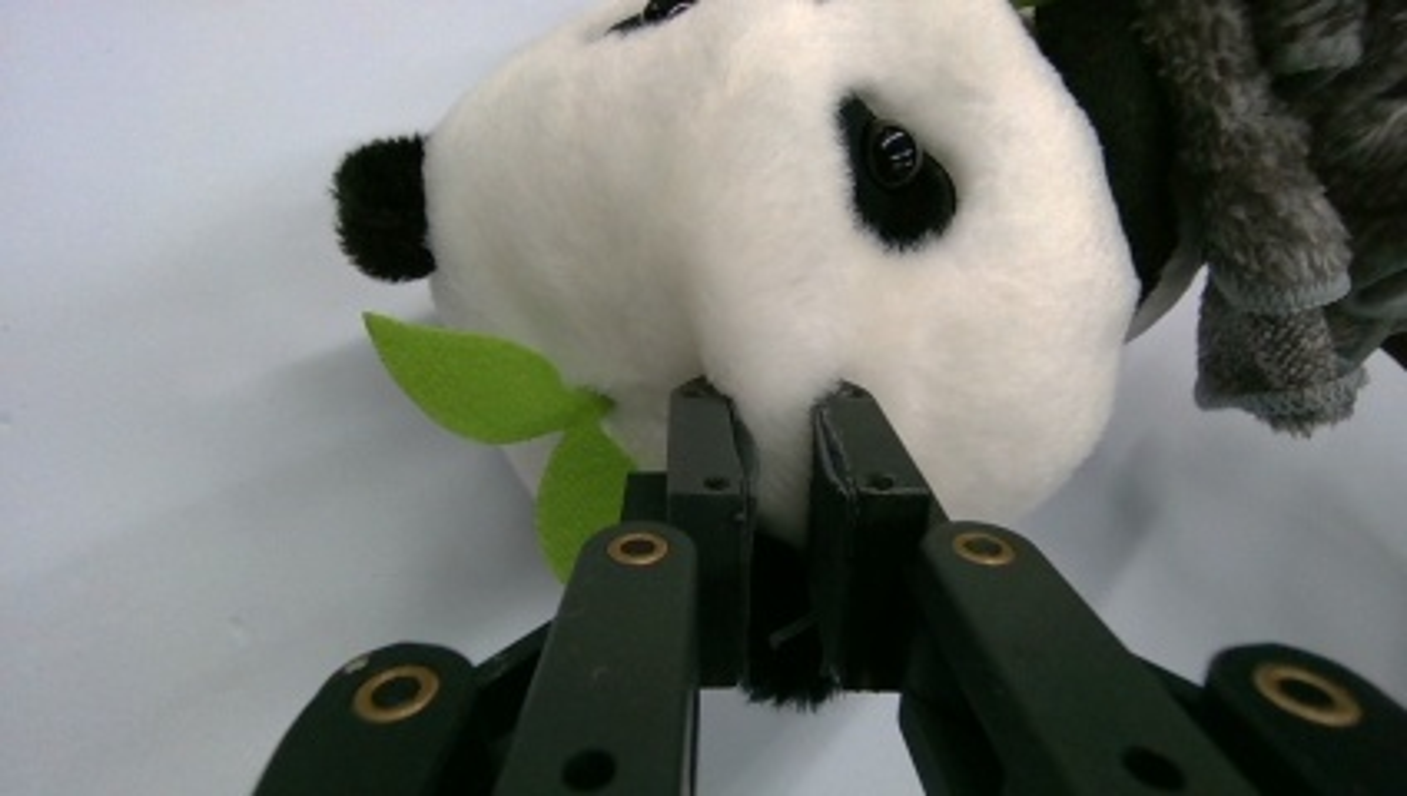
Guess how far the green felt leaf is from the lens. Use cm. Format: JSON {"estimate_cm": 12.5}
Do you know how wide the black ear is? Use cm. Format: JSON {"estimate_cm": 1.5}
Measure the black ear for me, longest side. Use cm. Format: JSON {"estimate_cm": 2.6}
